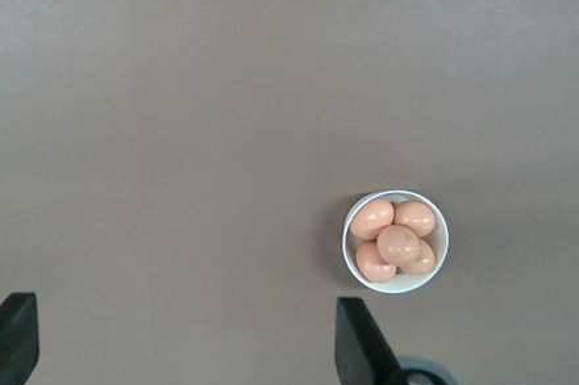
Tell me how wide the white bowl at (403, 283) is. Tell me briefly.
The white bowl at (403, 283) measures 0.117 meters across.
What is the depth value of the white bowl at (403, 283)? Tell me briefly.
Looking through the camera, the white bowl at (403, 283) is about 0.575 meters away.
Determine the distance from the white bowl at (403, 283) to the egg at (374, 217). Tell me briefly.
Straight-line distance, the white bowl at (403, 283) to the egg at (374, 217): 0.085 meters.
